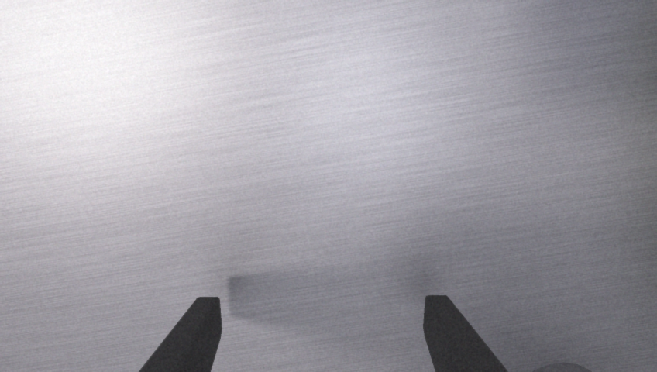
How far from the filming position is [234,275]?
0.299ft

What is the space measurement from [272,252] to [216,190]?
0.053 ft

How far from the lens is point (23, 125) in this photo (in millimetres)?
82

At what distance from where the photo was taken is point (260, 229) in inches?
3.47

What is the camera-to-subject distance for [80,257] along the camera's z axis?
9.0 centimetres

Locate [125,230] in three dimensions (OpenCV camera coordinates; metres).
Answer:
(-0.039, 0.009, 0.088)

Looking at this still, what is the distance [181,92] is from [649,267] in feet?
0.31

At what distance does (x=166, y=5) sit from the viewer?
0.08 metres

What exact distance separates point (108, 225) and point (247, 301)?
0.100ft

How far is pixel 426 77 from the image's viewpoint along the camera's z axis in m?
0.08

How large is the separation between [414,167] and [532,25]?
31mm

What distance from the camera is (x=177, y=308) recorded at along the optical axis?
0.09 metres

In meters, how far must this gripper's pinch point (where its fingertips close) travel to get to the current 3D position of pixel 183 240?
0.03

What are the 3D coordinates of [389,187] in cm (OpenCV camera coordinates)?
(1.1, 0.0, 8.6)

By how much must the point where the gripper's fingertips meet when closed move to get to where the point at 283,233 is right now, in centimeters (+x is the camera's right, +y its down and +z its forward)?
(-0.8, -1.5, 0.2)

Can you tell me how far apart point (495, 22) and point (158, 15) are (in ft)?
0.18

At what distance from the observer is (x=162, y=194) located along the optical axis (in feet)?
0.28

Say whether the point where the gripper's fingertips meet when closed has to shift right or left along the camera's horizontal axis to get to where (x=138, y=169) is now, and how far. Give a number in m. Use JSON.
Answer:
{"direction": "left", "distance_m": 0.034}

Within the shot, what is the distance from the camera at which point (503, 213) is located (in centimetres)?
8.7

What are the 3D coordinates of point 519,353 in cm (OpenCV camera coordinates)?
(4.0, 3.5, 9.7)
